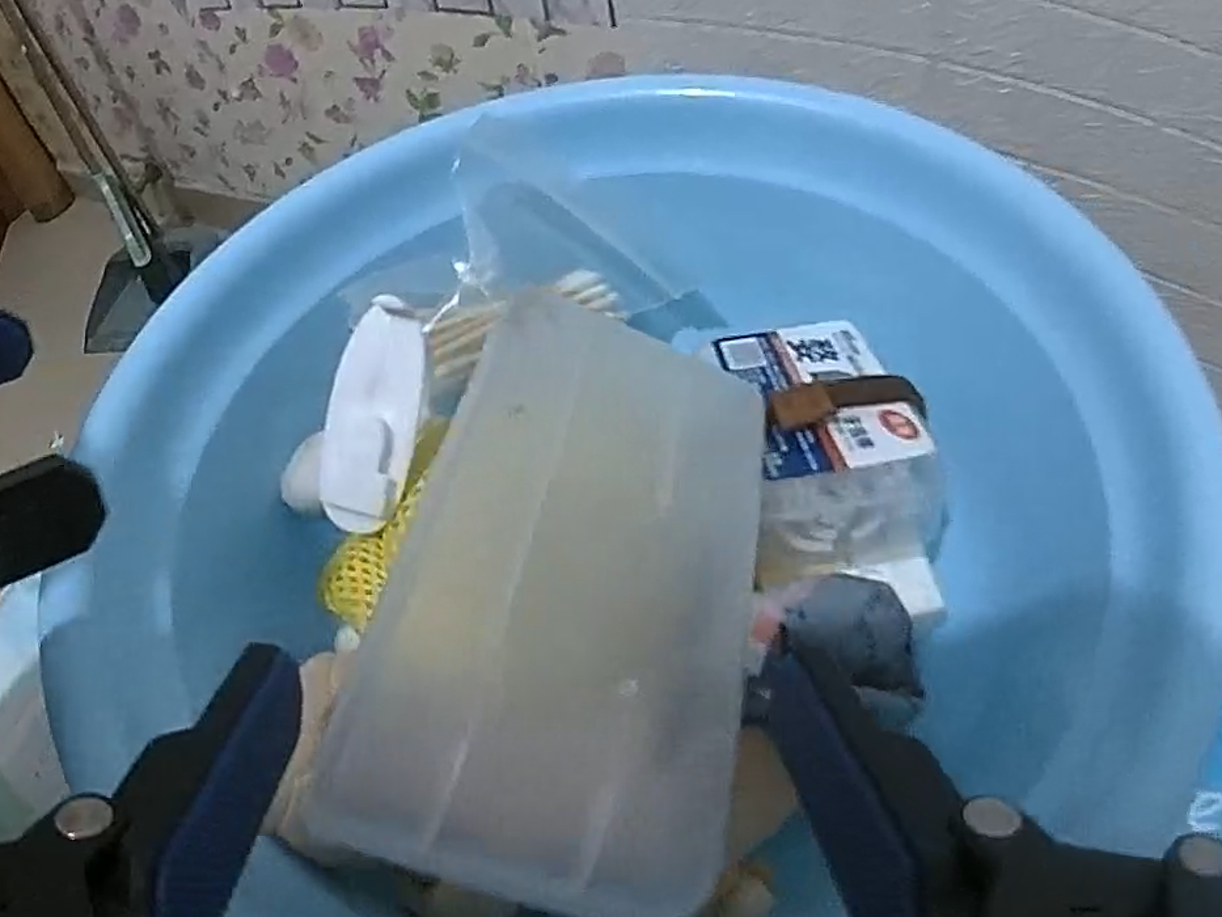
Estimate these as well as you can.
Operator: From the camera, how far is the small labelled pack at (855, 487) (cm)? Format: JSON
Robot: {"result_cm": 17}
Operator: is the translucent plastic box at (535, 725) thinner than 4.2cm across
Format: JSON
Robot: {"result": false}
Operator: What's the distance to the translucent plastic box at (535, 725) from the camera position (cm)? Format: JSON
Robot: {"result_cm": 11}
